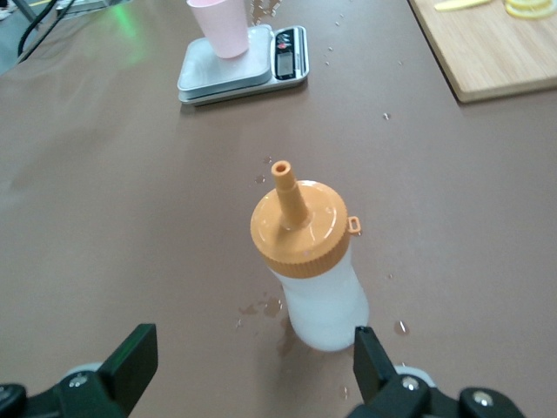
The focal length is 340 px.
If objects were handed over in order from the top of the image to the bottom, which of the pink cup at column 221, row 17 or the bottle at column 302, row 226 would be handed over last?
the bottle
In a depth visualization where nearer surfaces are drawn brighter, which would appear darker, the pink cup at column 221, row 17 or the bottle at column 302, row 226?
the pink cup
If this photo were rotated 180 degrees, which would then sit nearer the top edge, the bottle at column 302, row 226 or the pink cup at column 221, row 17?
the bottle
